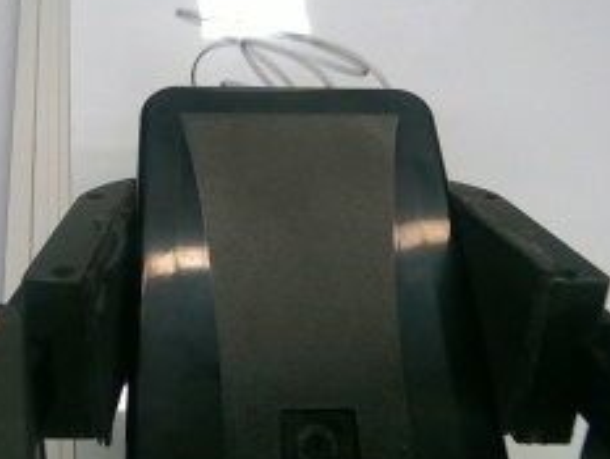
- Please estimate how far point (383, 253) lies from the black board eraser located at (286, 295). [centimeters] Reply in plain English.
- The distance from point (383, 253) to the black board eraser located at (286, 295) is 1.6 cm.
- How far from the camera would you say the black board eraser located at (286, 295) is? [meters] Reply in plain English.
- The distance from the camera to the black board eraser located at (286, 295) is 0.082 m.
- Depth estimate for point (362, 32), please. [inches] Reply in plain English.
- Point (362, 32) appears at a camera distance of 8.6 in.
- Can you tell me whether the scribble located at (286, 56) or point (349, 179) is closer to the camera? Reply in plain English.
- In the depth comparison of the scribble located at (286, 56) and point (349, 179), the closer one is point (349, 179).
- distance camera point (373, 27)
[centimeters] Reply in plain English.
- Point (373, 27) sits 22.0 cm from the camera.
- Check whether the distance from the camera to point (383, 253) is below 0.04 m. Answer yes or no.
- No.
